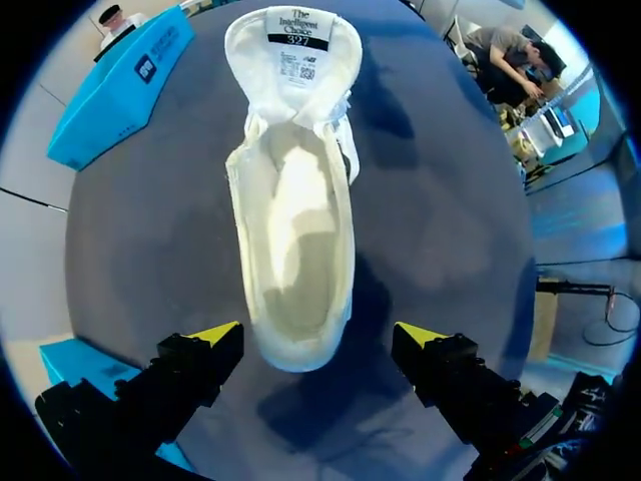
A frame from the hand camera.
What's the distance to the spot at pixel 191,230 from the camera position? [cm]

21.8 centimetres.

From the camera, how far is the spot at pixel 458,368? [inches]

2.1 inches.

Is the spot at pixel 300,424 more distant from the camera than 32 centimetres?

No.

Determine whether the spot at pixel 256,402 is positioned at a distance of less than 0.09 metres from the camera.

No.

